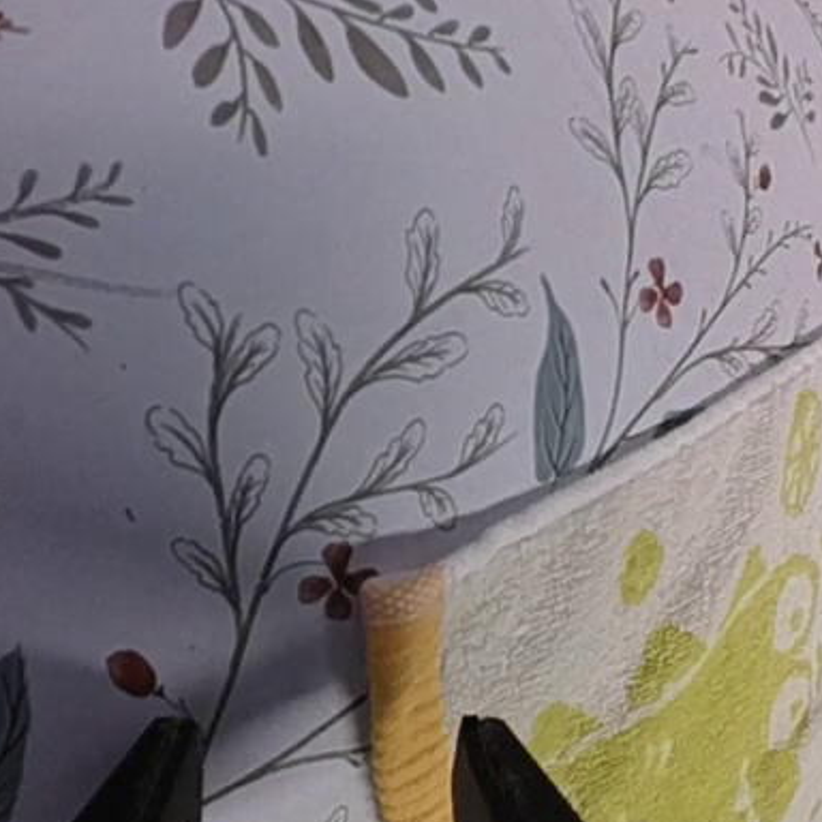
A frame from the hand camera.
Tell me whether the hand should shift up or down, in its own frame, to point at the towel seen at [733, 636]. Down
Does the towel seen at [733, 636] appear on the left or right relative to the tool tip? Right
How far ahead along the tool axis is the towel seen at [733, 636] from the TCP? 50 mm
